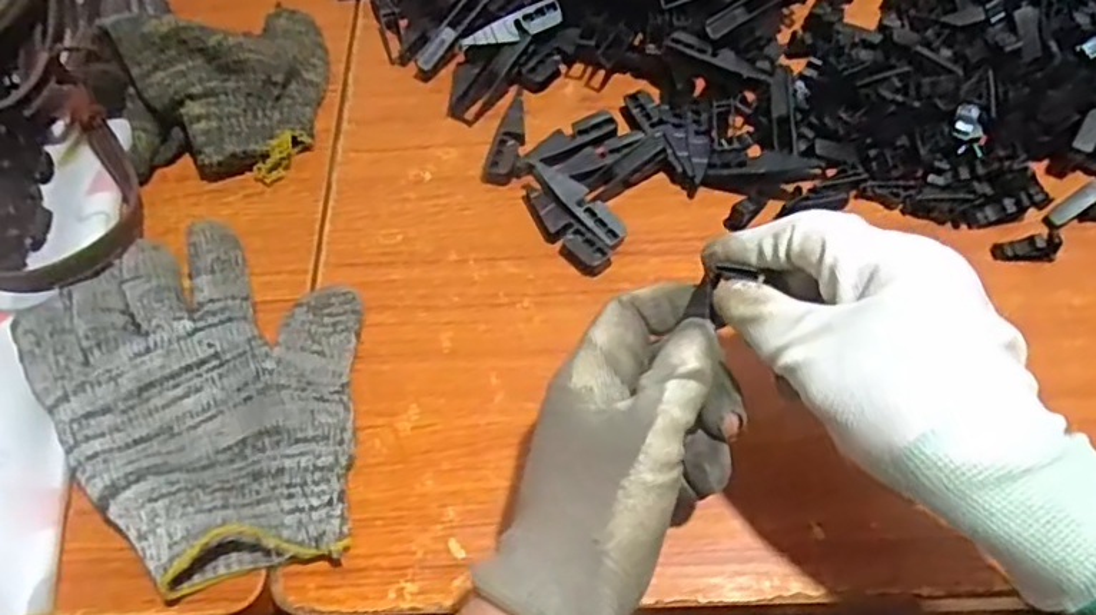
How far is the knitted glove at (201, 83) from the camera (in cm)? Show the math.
Edges: (112, 59), (328, 59)
True span ≈ 12.7 cm
Apparent span = 328 - 112 = 216 px
Focal length ≈ 800 px
Distance from the camera = focal length × true span / apparent span = 800 × 12.7 / 216 = 47.0 cm
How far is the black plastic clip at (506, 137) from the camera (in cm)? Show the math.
Edges: (520, 89), (491, 184)
True span ≈ 5.8 cm
Apparent span = √((520 - 491)² + (184 - 89)²) = 99 px
Distance from the camera = focal length × true span / apparent span = 800 × 5.8 / 99 = 46.9 cm
